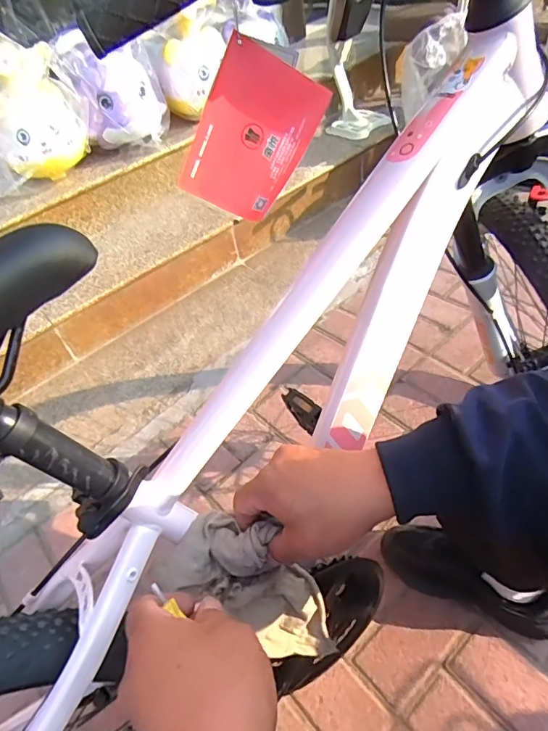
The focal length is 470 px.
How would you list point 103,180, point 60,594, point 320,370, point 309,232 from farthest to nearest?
1. point 309,232
2. point 103,180
3. point 320,370
4. point 60,594

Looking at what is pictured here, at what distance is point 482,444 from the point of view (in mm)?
315

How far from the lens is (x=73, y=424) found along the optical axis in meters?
1.131

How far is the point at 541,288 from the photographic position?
50.7 cm

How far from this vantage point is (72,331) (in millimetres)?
1221

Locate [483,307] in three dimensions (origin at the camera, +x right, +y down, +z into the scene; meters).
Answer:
(0.270, -0.075, 0.602)

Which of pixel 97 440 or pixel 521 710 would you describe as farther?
pixel 97 440

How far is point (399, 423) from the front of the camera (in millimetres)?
1007

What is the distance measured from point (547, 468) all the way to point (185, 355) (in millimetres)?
1040

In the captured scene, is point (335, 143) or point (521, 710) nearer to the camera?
point (521, 710)

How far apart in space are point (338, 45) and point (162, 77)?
587 millimetres

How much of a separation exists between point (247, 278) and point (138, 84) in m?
0.599

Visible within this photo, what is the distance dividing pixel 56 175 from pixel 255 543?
49.51 inches

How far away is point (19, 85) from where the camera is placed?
1.139 metres

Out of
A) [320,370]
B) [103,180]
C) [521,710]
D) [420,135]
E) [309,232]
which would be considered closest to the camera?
[420,135]

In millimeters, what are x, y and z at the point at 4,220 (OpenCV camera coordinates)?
(-706, -381, 1224)

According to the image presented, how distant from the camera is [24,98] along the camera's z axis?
3.783ft

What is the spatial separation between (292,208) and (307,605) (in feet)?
4.282

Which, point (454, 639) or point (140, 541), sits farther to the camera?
point (454, 639)

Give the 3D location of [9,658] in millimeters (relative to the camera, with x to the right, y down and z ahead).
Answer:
(-198, 220, 350)

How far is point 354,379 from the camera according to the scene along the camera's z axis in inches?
17.81

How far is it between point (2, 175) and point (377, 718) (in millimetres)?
1398

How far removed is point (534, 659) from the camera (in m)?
0.692
